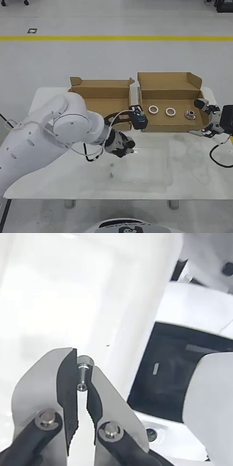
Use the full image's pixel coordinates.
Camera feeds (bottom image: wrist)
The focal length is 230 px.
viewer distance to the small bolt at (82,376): 5.2 inches
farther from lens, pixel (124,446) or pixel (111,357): Pixel (111,357)
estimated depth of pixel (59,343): 12.8 inches
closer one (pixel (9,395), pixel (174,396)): Pixel (9,395)
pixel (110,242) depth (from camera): 13.1 inches
